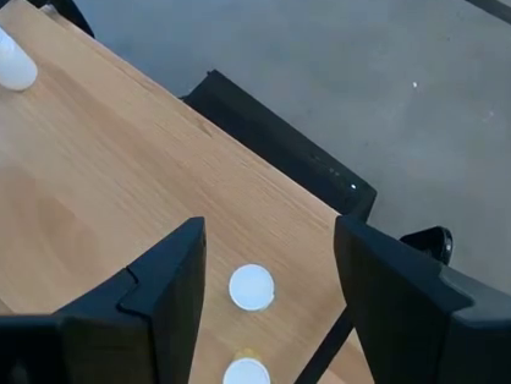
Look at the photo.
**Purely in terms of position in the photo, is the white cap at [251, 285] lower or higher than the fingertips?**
lower

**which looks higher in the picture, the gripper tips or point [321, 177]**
point [321, 177]

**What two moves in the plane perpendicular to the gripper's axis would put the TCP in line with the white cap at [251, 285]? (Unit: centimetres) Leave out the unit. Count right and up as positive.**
(-0.4, -9.2)

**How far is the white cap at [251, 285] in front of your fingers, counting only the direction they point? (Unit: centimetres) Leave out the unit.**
9.6

